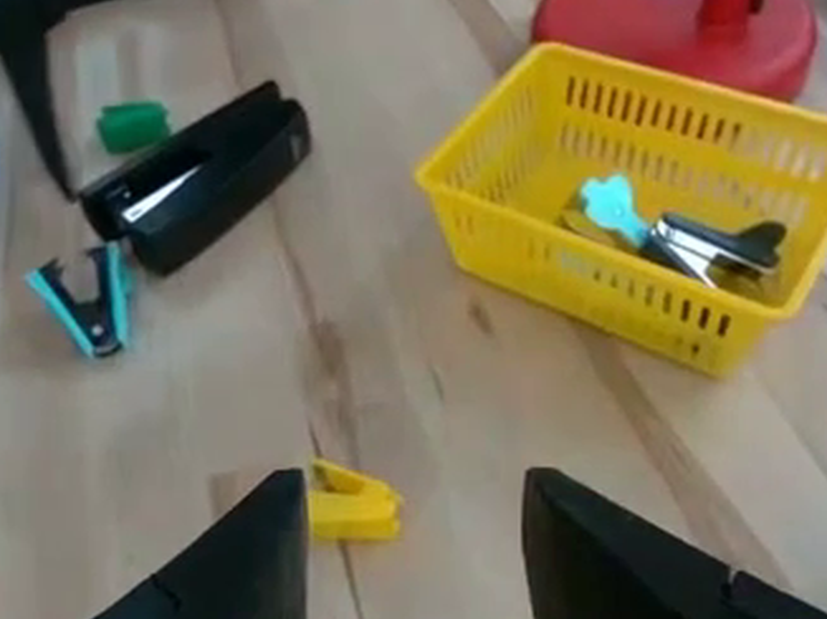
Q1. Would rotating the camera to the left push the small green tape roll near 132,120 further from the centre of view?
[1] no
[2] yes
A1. [1] no

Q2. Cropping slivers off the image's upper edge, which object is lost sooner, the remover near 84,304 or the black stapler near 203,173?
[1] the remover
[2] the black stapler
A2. [2] the black stapler

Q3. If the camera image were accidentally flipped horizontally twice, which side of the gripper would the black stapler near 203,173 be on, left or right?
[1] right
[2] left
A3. [2] left

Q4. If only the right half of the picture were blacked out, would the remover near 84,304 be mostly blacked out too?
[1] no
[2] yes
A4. [1] no

